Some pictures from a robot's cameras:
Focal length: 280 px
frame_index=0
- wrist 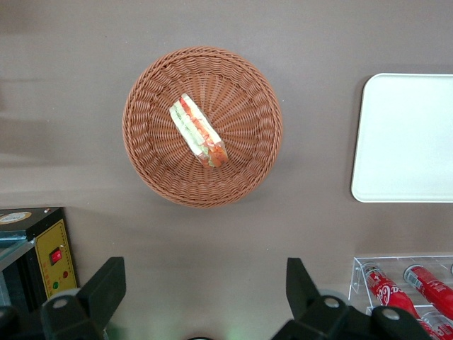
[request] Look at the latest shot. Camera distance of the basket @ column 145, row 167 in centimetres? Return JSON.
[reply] {"answer_cm": 52.6}
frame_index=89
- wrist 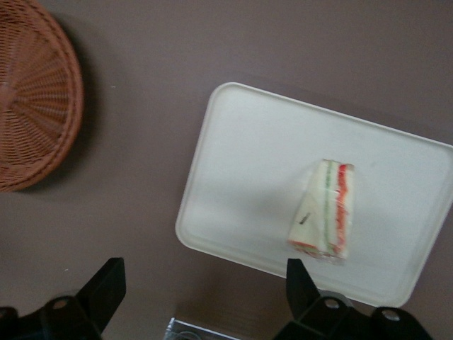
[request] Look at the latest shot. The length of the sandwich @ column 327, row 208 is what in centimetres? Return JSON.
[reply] {"answer_cm": 15.0}
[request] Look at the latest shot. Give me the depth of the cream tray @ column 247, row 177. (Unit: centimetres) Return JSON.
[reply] {"answer_cm": 42.2}
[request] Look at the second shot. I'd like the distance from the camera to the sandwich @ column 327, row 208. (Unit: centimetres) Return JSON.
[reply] {"answer_cm": 39.9}
